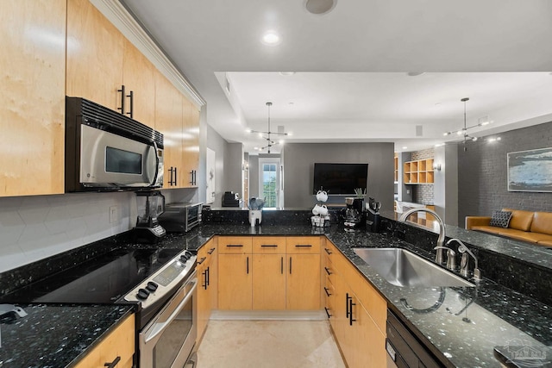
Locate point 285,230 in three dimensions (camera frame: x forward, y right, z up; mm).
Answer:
(2738, 99, -510)

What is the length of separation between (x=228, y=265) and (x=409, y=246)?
168 cm

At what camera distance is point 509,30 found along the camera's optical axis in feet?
5.74

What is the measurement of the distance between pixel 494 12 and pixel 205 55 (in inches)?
79.5

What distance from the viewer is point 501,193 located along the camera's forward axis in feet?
18.6

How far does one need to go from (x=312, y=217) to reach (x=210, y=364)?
1.70m

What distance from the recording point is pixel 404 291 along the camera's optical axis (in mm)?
1203

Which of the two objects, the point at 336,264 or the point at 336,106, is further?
the point at 336,106

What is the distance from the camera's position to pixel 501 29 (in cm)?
174

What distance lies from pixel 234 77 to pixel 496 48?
2.69m

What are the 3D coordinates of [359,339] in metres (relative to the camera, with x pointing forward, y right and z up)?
(1.55, 0.52, -0.96)

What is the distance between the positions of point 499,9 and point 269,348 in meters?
2.97

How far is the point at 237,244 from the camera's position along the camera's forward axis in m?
2.54

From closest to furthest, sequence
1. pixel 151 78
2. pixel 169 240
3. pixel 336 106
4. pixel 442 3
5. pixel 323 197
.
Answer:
pixel 442 3 < pixel 151 78 < pixel 169 240 < pixel 323 197 < pixel 336 106

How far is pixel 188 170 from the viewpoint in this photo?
2645 mm

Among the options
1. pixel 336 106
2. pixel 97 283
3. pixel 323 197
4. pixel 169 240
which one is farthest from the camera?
pixel 336 106

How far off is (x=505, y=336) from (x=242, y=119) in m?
4.64

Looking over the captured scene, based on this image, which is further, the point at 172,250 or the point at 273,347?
the point at 273,347

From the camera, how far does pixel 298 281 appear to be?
2.56 meters

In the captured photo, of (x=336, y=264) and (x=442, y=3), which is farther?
(x=336, y=264)

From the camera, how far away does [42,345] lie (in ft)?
2.53

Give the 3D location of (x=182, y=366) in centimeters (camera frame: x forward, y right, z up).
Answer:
(160, -60, -117)

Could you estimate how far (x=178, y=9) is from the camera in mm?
1540
